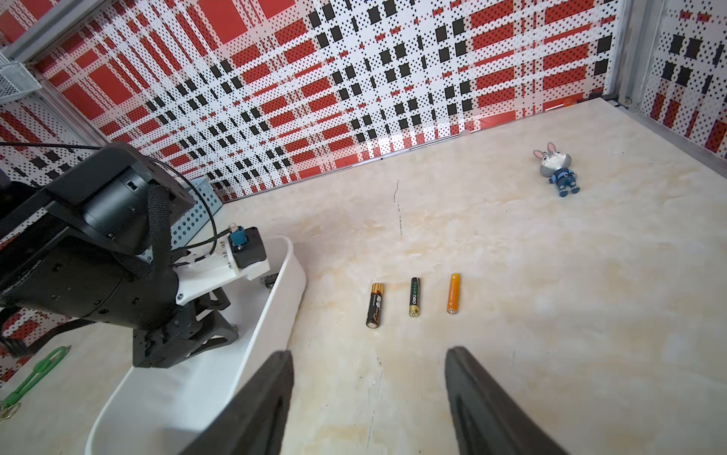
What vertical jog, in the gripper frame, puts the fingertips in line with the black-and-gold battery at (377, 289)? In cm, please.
It's 12 cm down in the gripper's frame.
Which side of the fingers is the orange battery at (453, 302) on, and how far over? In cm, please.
Estimate: 9 cm to the right.
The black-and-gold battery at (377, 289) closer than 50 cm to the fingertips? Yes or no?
Yes
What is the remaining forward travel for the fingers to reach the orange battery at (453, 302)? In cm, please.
14 cm or so.
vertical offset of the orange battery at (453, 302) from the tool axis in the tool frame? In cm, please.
Move the gripper 10 cm down.
